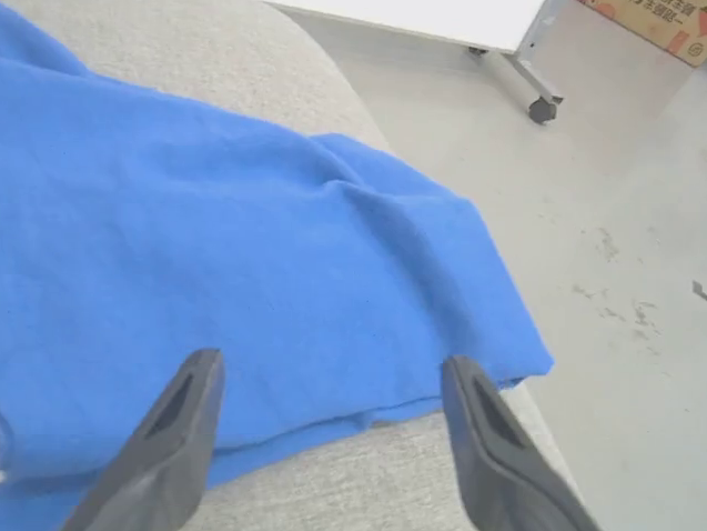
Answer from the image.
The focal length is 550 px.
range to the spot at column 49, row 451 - 5 inches
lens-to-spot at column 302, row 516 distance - 6 inches
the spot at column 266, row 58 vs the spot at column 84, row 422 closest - The spot at column 84, row 422
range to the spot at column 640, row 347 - 32 inches
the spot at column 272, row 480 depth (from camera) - 6 inches
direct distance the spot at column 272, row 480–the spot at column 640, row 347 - 31 inches
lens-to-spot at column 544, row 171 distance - 42 inches
